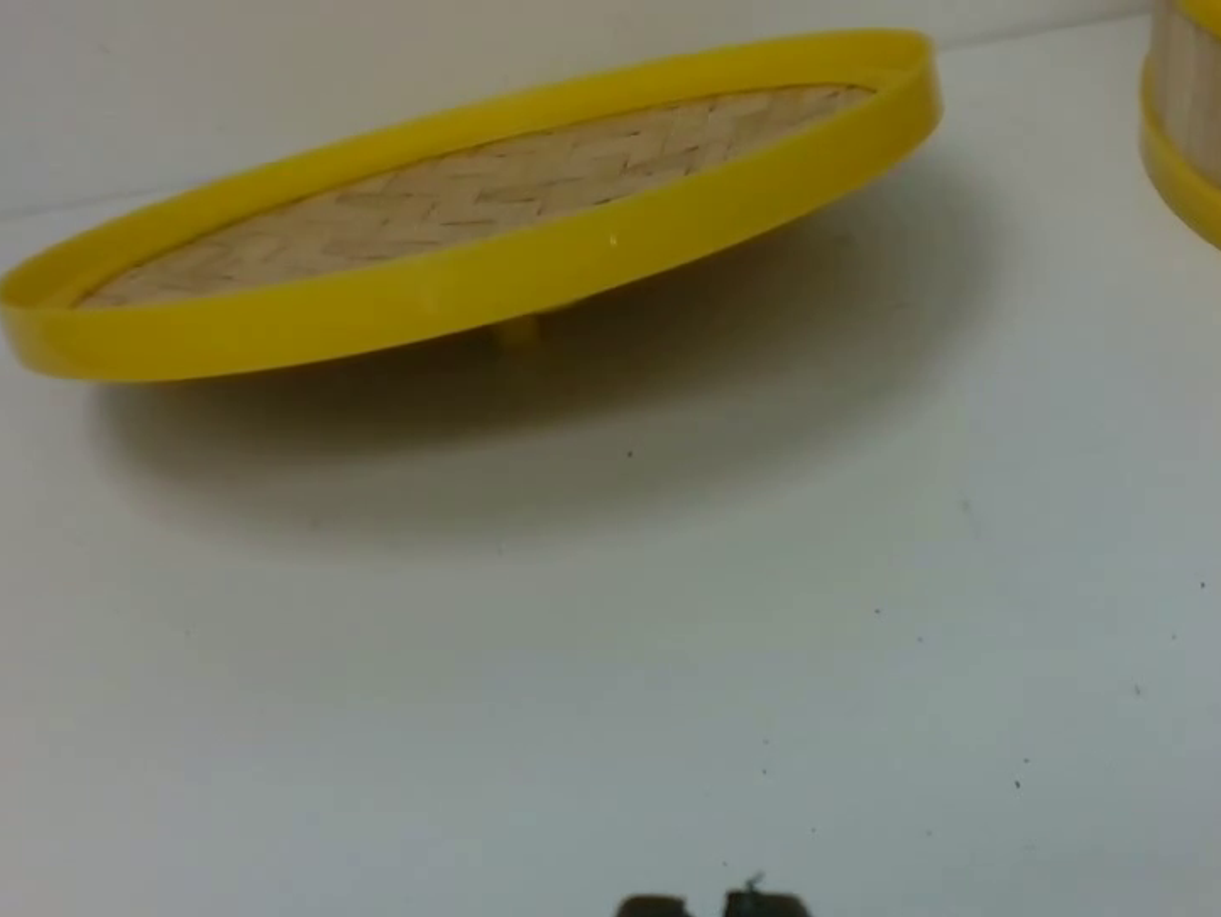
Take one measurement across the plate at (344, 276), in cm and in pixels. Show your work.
Actual span ≈ 22.3 cm
Edges: (10, 341), (938, 94)
Span in the image = √((938 - 10)² + (341 - 94)²) = 960 px
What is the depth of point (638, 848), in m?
0.30
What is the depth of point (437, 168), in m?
0.51
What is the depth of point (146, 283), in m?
0.44
